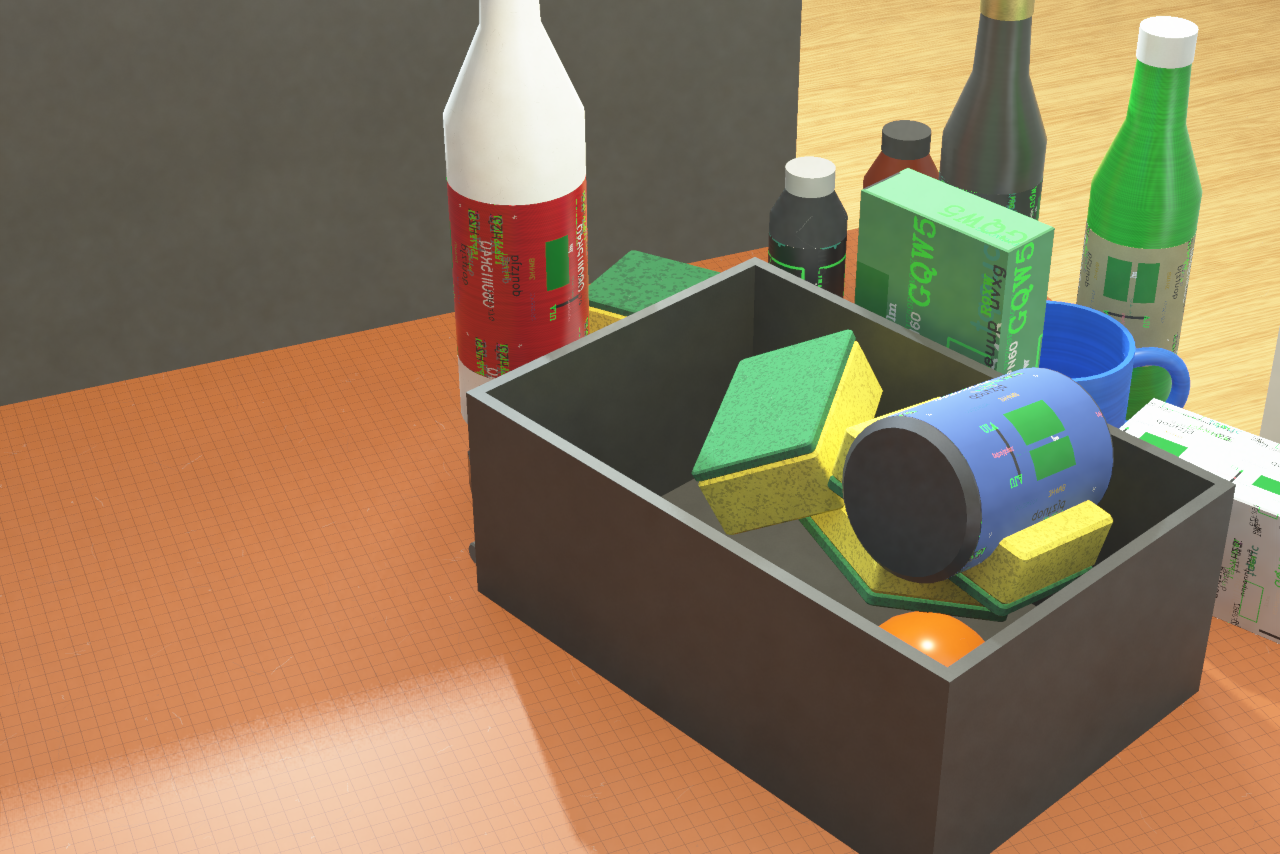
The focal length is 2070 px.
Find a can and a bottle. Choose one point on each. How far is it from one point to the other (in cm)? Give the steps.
Can: pixel (974, 471), depth ≈ 86.4 cm
Bottle: pixel (810, 225), depth ≈ 123.9 cm
Offset across the image ≈ 14.4 cm
Depth offset = 123.9 - 86.4 = 37.5 cm
Straight-line distance = √(offset across the image² + depth offset²) = √(14.4² + 37.5²) = 40.2 cm
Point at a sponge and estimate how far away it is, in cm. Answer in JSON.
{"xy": [785, 432], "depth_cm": 96.3}
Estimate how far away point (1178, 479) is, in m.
0.946
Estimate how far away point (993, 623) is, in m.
1.035
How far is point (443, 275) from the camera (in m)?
1.579
